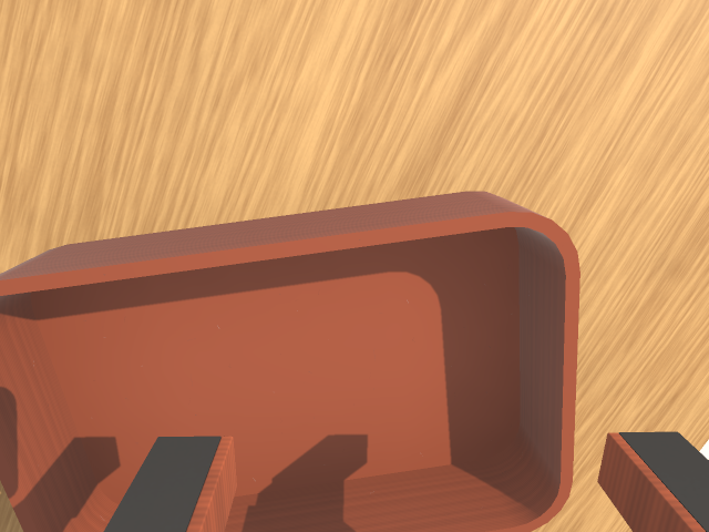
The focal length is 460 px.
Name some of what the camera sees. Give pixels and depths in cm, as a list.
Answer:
- tray [304, 367]: 14.9 cm

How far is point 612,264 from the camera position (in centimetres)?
14.9

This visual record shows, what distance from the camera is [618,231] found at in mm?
146

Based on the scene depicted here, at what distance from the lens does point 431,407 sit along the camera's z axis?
157 millimetres

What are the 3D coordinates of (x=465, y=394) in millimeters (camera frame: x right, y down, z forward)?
(38, 44, 157)

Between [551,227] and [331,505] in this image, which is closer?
[551,227]

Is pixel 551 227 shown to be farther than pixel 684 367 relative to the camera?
No

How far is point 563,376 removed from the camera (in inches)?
4.85

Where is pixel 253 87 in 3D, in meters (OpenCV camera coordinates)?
(-0.028, -0.049, 0.125)

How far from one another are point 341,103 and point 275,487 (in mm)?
131

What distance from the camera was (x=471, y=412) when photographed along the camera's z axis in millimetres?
159

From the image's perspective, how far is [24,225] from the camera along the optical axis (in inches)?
5.21

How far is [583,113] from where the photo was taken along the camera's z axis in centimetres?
13.4

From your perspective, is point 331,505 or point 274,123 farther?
point 331,505

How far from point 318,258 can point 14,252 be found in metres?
0.088

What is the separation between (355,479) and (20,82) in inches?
6.23

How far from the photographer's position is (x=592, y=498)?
0.587 ft
